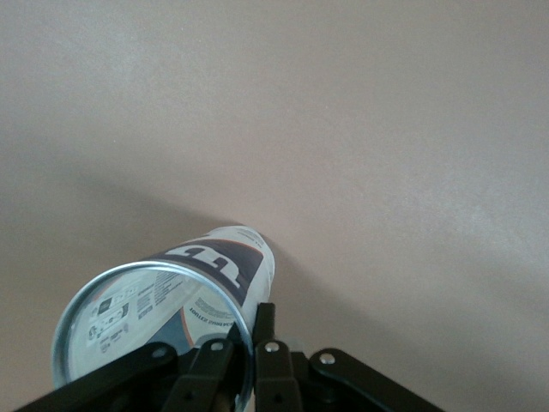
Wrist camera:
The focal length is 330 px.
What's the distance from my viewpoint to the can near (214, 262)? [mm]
~150 millimetres
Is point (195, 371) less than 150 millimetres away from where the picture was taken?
yep
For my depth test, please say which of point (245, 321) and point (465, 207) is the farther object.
point (465, 207)
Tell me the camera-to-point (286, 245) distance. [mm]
~320 millimetres
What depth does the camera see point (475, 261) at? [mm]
~316 millimetres
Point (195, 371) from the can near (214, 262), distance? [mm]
~56 millimetres
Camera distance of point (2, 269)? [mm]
~329 millimetres
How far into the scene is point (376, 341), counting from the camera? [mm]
~324 millimetres
